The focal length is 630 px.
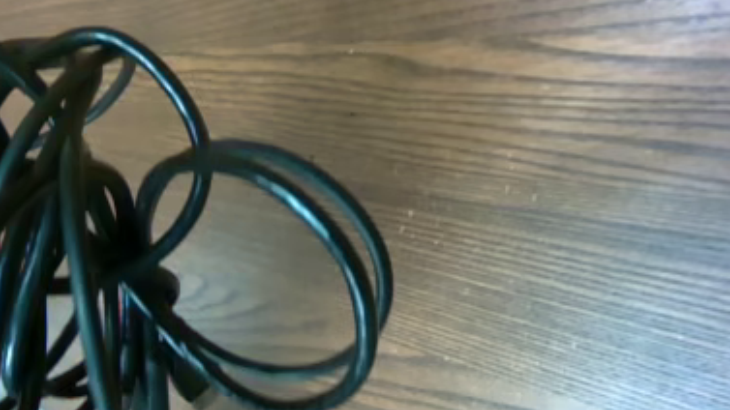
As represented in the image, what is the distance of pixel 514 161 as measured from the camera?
0.29 m

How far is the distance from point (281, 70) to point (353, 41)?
52 millimetres

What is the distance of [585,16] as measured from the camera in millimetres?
264

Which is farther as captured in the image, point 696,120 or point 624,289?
point 624,289

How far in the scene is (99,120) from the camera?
1.579 ft

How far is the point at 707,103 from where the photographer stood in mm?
249

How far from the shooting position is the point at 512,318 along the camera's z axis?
12.37 inches

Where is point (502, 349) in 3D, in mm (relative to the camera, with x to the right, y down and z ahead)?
(67, 72, 320)

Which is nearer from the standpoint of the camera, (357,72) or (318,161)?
(357,72)

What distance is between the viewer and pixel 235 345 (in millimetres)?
447

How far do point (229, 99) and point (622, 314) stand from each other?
247 millimetres

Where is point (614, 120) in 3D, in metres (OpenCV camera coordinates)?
(0.096, -0.033, 0.267)

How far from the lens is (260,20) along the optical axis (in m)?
0.36

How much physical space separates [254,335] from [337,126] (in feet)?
0.56

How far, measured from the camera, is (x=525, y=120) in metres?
0.29

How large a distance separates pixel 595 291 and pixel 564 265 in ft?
0.05

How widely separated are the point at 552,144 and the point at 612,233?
0.04m

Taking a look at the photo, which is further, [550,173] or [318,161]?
[318,161]

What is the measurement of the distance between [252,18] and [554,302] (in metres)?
0.22

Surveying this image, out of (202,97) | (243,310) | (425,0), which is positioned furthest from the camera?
(243,310)

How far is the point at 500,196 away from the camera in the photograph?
0.30 meters

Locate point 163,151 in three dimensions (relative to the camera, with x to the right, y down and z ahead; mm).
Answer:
(-146, -39, 443)

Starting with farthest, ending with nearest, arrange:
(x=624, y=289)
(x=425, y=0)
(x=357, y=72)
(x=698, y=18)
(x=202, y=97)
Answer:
(x=202, y=97) > (x=357, y=72) > (x=425, y=0) > (x=624, y=289) > (x=698, y=18)
